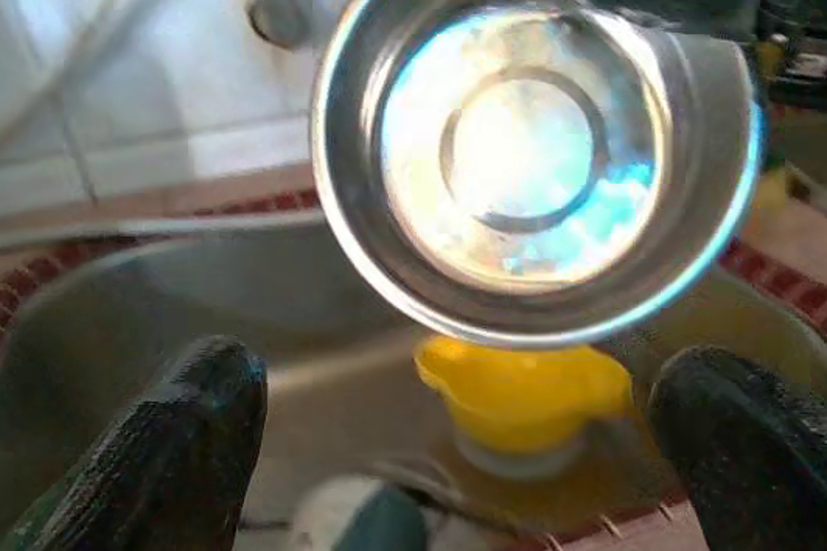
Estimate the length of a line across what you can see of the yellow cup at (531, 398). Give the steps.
True size ≈ 12.5 cm
Opposite edges: (438, 392), (631, 406)
Size in the image = sqrt((631 - 438)^2 + (406 - 392)^2) = 194 px
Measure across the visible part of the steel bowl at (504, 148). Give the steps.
True size ≈ 14.1 cm
Opposite edges: (324, 61), (719, 252)
Size in the image = sqrt((719 - 324)^2 + (252 - 61)^2) = 439 px
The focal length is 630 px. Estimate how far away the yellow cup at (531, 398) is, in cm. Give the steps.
Distance = focal length * true size / size in the image = 630 * 12.5 / 194 = 40.6 cm
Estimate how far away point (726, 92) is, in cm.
20.2
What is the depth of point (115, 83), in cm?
44.2
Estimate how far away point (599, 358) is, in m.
0.419
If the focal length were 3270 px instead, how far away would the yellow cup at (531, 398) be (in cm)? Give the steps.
Distance = focal length * true size / size in the image = 3270 * 12.5 / 194 = 210.7 cm
